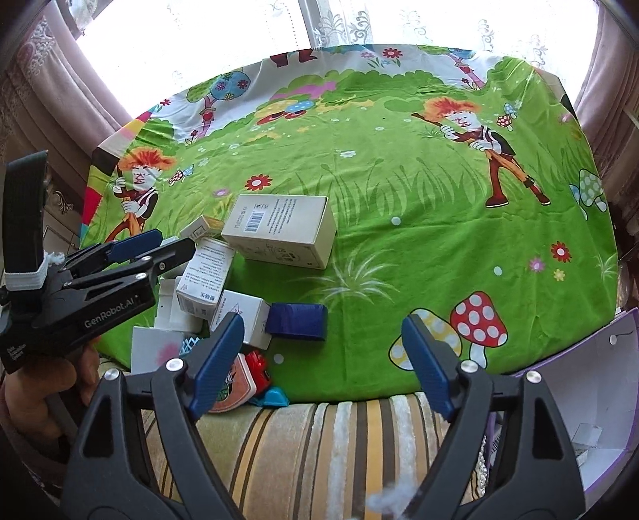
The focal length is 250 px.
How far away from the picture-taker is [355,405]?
17.0cm

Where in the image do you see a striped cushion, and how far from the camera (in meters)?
(320,448), 0.124 meters

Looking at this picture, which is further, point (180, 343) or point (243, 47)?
point (243, 47)

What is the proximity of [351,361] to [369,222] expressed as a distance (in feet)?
0.456

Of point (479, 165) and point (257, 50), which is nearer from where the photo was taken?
point (479, 165)

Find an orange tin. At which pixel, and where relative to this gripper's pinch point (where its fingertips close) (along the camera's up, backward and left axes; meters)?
[236,384], offset (-0.071, -0.035, 0.070)

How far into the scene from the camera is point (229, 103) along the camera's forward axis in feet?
1.525

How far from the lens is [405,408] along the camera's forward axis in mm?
149

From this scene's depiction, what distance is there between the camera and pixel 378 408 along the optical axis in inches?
6.20

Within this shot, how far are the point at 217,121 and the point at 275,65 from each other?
7.38 inches

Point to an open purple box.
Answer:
[579,400]

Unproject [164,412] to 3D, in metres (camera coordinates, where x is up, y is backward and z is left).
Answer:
(-0.045, -0.045, 0.043)

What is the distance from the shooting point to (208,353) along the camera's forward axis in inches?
2.99

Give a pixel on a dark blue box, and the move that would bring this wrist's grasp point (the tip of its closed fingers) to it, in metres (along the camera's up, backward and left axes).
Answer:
(298, 320), offset (-0.023, -0.067, 0.022)

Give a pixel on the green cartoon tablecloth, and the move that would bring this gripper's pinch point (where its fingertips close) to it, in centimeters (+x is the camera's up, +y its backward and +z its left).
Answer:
(399, 180), offset (11.7, -14.5, -8.9)

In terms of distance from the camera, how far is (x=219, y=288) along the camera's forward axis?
20.1 centimetres

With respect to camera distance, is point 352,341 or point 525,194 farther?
point 525,194

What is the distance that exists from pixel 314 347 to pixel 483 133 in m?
0.377

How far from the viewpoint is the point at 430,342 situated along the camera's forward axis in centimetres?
8.3

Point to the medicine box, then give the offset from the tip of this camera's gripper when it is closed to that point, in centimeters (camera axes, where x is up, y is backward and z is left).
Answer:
(204,276), offset (1.1, -7.2, 10.8)

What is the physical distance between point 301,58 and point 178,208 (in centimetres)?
42.1

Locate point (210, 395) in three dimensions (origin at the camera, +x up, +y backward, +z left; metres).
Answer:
(-0.050, -0.066, 0.038)

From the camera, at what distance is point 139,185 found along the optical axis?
0.367 m
